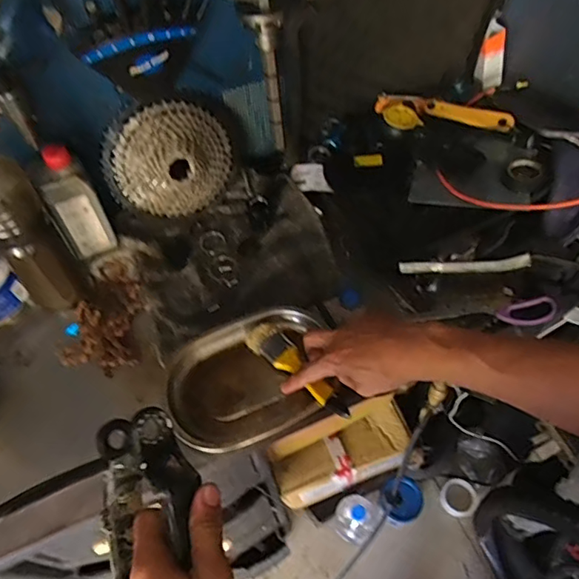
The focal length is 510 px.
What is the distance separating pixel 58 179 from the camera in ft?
2.082

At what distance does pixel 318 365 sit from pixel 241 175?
0.378m

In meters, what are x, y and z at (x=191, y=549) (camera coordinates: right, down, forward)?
(-0.068, 0.179, 0.351)

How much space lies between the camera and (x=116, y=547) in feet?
1.383

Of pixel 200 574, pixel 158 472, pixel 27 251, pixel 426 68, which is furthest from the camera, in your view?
pixel 426 68

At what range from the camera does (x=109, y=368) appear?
2.172 feet

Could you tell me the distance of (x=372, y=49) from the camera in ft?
2.389

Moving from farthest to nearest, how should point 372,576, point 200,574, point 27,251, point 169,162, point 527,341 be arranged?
point 372,576 → point 169,162 → point 27,251 → point 527,341 → point 200,574

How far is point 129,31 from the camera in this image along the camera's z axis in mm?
549

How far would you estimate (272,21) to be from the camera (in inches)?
23.28

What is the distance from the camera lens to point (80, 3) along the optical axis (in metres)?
0.557

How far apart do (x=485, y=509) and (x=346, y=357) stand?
0.836 m

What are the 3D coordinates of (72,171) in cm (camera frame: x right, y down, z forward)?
(-27.1, -14.7, 63.8)

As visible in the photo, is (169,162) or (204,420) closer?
(204,420)

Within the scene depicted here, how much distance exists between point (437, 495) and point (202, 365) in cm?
96.0

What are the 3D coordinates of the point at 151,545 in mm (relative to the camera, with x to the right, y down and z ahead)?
(-96, 178, 356)

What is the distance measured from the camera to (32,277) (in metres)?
0.637

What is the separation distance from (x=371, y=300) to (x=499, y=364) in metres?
0.247

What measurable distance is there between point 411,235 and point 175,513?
473 mm

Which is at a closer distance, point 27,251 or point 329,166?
point 27,251

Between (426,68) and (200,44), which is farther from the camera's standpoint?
(426,68)

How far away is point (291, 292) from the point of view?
2.328 ft

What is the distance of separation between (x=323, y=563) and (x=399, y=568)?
19.1cm
